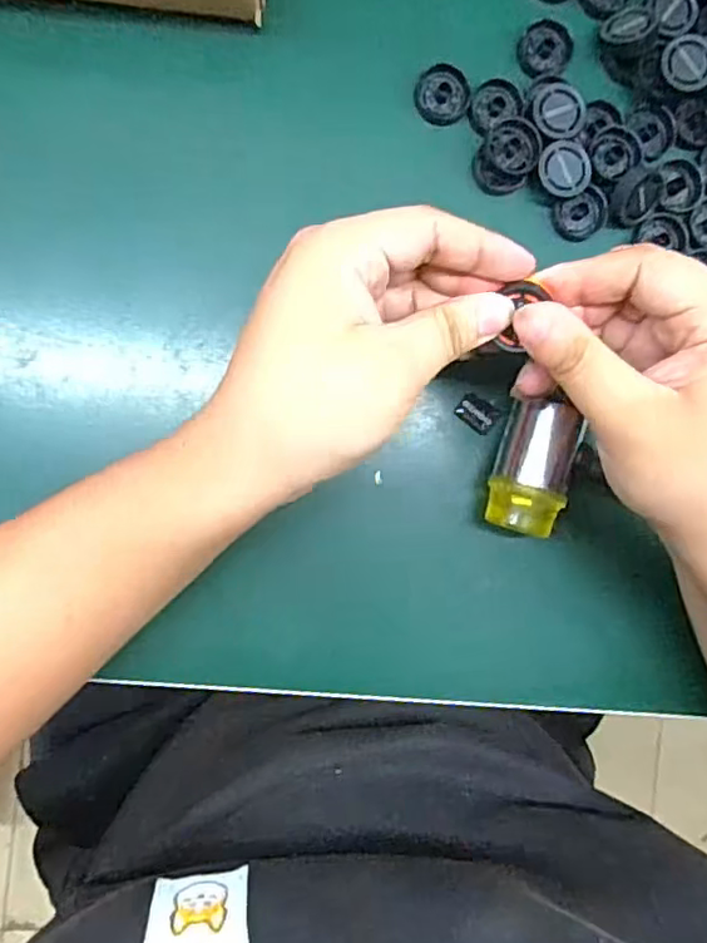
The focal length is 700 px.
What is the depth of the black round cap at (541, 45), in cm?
32.9
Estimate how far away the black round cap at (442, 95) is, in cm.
32.2
